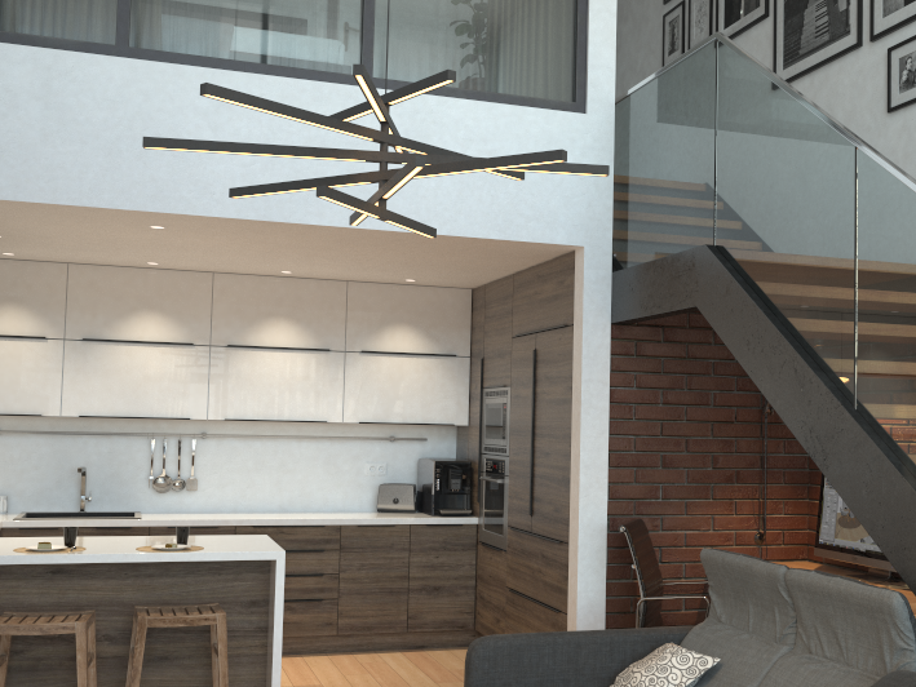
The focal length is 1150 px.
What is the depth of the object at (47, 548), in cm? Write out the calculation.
Edges: (22, 548), (72, 547)
Real size ≈ 22.5 cm
Apparent size = √((72 − 22)² + (548 − 547)²) = 50 px
Depth = focal length × real size / apparent size = 1150 × 22.5 / 50 = 517.5 cm
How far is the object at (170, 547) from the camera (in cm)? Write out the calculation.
Edges: (151, 547), (195, 548)
Real size ≈ 20.3 cm
Apparent size = √((195 − 151)² + (548 − 547)²) = 44 px
Depth = focal length × real size / apparent size = 1150 × 20.3 / 44 = 530.6 cm
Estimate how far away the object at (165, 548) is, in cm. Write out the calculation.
Edges: (135, 548), (203, 548)
Real size ≈ 31.8 cm
Apparent size = 203 − 135 = 68 px
Depth = focal length × real size / apparent size = 1150 × 31.8 / 68 = 537.8 cm
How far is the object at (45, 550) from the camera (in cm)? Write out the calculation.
Edges: (14, 550), (85, 549)
Real size ≈ 32.2 cm
Apparent size = √((85 − 14)² + (550 − 549)²) = 71 px
Depth = focal length × real size / apparent size = 1150 × 32.2 / 71 = 521.5 cm
